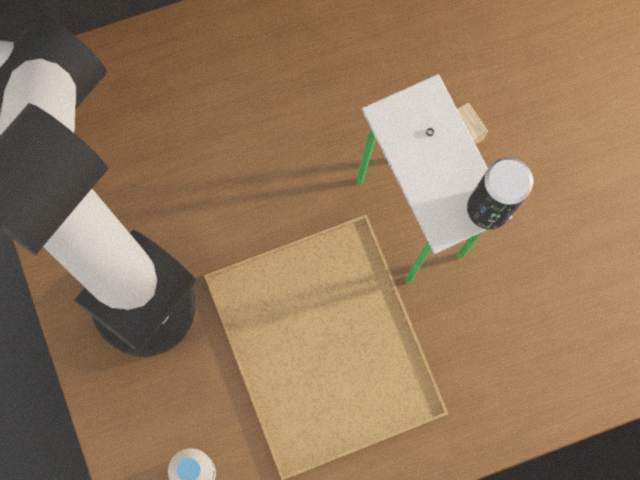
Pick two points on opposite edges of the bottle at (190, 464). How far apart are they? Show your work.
Real span ≈ 5.6 cm
Endpoints: (169, 464), (213, 464)
Span in pixels = 213 − 169 = 44 px
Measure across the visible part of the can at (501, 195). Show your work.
Real span ≈ 4.9 cm
Endpoints: (481, 180), (517, 207)
Span in pixels = √((517 − 481)² + (207 − 180)²) = 45 px
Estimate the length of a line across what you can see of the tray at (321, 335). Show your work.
Real span ≈ 30.1 cm
Endpoints: (287, 244), (364, 446)
Span in pixels = √((364 − 287)² + (446 − 244)²) = 216 px
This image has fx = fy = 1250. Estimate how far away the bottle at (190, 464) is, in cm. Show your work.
Depth = focal length × real span / span in pixels = 1250 × 5.6 / 44 = 159.1 cm
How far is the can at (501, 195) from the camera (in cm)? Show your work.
Depth = focal length × real span / span in pixels = 1250 × 4.9 / 45 = 136.1 cm
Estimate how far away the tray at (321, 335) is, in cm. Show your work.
Depth = focal length × real span / span in pixels = 1250 × 30.1 / 216 = 174.2 cm
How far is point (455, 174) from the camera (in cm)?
150.4
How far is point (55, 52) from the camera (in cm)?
148.7
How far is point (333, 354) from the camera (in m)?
1.740
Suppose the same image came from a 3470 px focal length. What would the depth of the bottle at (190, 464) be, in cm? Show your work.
Depth = focal length × real span / span in pixels = 3470 × 5.6 / 44 = 441.6 cm
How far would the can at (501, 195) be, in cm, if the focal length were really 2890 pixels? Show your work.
Depth = focal length × real span / span in pixels = 2890 × 4.9 / 45 = 314.7 cm
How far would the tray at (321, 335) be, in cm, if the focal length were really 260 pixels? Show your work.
Depth = focal length × real span / span in pixels = 260 × 30.1 / 216 = 36.2 cm
